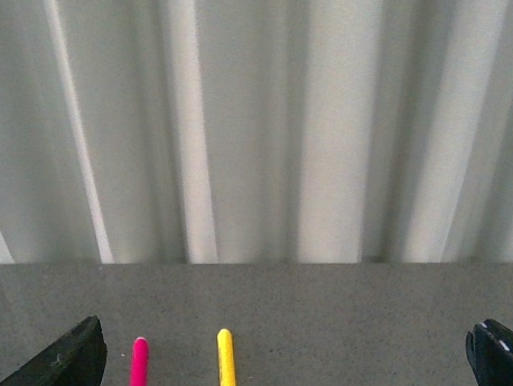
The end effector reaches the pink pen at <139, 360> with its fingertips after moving 11.9 centimetres left, 28.1 centimetres down and 26.1 centimetres forward.
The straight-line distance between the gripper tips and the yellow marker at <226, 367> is 37.9 centimetres.
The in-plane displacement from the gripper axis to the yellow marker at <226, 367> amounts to 2.7 centimetres left and 28.2 centimetres down.
